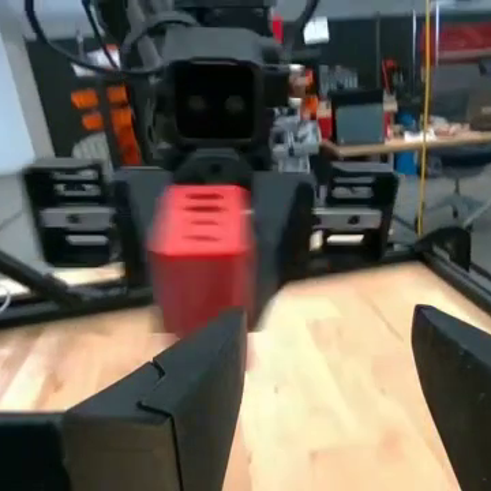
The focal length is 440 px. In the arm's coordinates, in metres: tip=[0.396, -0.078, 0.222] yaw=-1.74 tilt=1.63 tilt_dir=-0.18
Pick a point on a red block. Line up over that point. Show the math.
Red block: pixel (199, 257)
Spot straight below the gripper: below the picture
Offset right in the picture ≈ -0.034 m
Offset up in the picture ≈ 0.024 m
Picture right, in the arm's axes = (cos(yaw), sin(yaw)) = (cos(-1.74), sin(-1.74)) = (-0.168, -0.986)
Picture up, in the arm's axes = (-sin(yaw), cos(yaw)) = (0.986, -0.168)
Move = offset right * picture right + offset up * picture up = -0.034 * (-0.168, -0.986) + 0.024 * (0.986, -0.168) = (0.029, 0.029) m
New position = tip + move = (0.396, -0.078) + (0.029, 0.029) = (0.425, -0.049) m
Distance to move = sqrt(0.029^2 + 0.029^2) = 0.041 m
Lined up before moving (within 0.02 m)? 0.041 >= 0.02, so no
